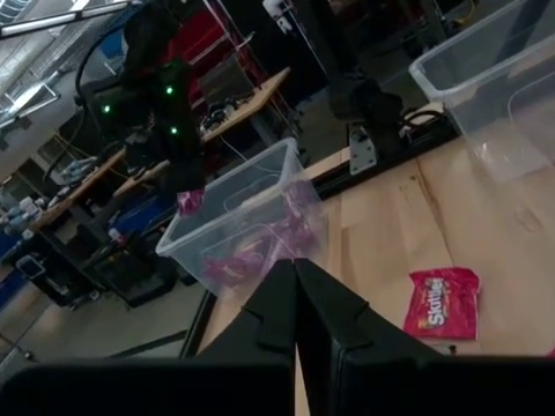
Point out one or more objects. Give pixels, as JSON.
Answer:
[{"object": "bin", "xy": [280, 172]}]

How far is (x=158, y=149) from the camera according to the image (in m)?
0.534

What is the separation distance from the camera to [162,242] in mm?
604

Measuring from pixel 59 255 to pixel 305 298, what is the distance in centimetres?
431.0

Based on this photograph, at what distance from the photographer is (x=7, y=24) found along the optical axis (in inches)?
138.59

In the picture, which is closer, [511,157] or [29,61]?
[511,157]

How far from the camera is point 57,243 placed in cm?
362.0

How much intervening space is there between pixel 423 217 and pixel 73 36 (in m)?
5.567

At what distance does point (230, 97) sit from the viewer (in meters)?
3.119

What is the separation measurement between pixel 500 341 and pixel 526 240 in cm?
12.1

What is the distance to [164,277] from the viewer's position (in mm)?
2986

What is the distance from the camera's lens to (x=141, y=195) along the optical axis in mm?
3500

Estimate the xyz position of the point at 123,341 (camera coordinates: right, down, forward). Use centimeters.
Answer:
(-117.8, 101.8, 276.0)

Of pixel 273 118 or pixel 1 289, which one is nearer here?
pixel 273 118

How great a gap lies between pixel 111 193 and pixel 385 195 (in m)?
3.536

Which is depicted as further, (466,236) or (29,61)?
(29,61)

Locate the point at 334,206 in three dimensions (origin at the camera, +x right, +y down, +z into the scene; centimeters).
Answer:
(10.1, -0.3, 68.0)

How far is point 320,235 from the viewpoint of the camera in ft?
1.926
